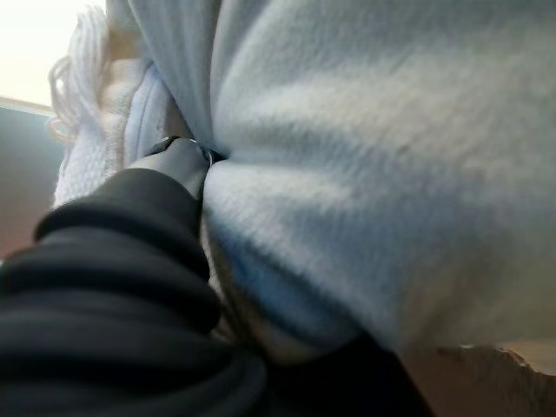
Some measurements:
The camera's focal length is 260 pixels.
If I drew a straight line from pixel (319, 239) to pixel (346, 273), how long would it be? Measure in centimeters.
The 3D distance between pixel (319, 239) and pixel (346, 273) comes to 1 centimetre.
Camera distance of pixel (353, 258)? Measure in centimeters.
Pixel (353, 258) appears at a camera distance of 6 centimetres.
What's the length of the vector from pixel (351, 284) to pixel (272, 241)? Measure in centimeters.
Between pixel (351, 284) and pixel (272, 241), the distance is 2 centimetres.
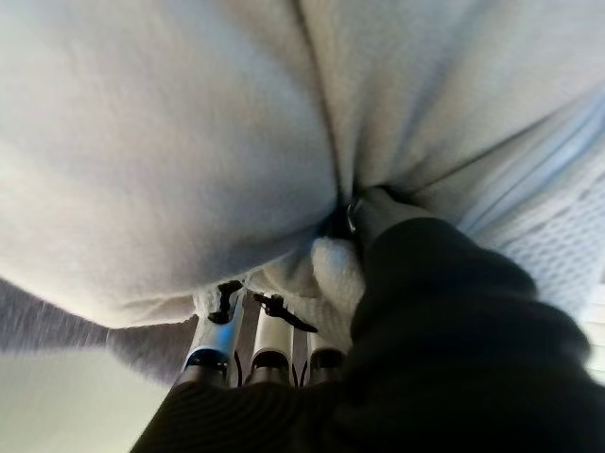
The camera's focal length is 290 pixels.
If I drew a straight line from the cushion at pixel (170, 131) to pixel (346, 66), how long would it be? Measure in centimeters.
The 3D distance between the cushion at pixel (170, 131) and pixel (346, 66) comes to 4 centimetres.
Camera distance of pixel (210, 154)? Measure in centimeters.
Pixel (210, 154) appears at a camera distance of 7 centimetres.
What's the length of the vector from pixel (387, 133) to pixel (60, 40)? Measure in centimeters.
Between pixel (387, 133) and pixel (60, 40), the distance is 7 centimetres.
